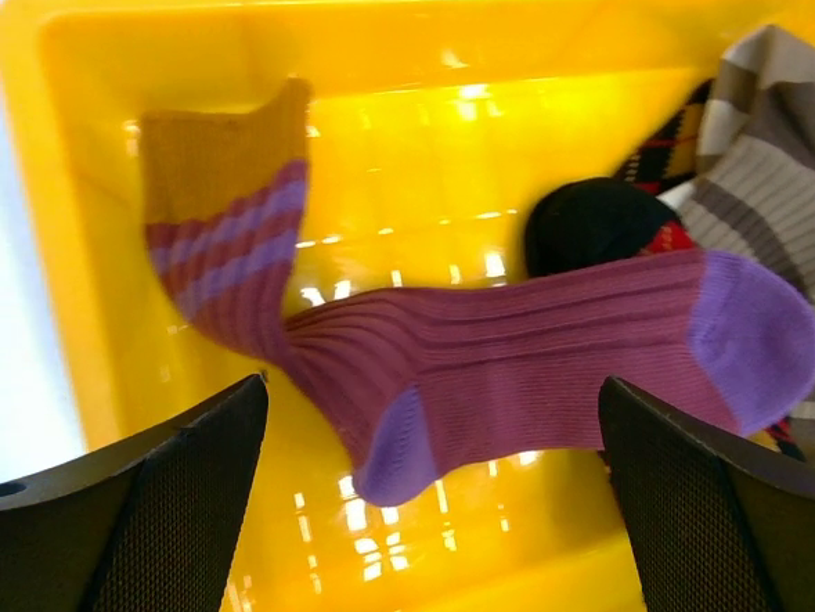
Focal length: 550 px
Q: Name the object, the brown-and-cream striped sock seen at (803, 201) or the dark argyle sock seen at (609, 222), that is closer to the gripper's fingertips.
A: the dark argyle sock
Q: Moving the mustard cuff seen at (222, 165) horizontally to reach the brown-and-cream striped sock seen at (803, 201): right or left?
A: right
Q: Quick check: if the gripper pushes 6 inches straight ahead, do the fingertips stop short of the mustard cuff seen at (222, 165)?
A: no
